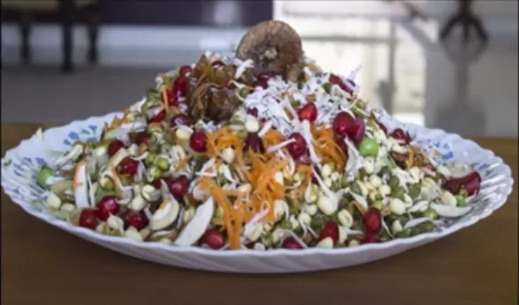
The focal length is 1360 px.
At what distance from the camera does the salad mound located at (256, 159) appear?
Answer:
about 67.5cm
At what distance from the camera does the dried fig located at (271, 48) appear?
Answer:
about 73.2cm
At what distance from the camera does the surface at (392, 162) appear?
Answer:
about 72.2cm
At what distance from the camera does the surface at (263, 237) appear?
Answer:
about 65.8cm
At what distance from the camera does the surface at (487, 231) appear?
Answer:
about 71.0cm
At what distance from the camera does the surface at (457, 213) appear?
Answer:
about 70.6cm
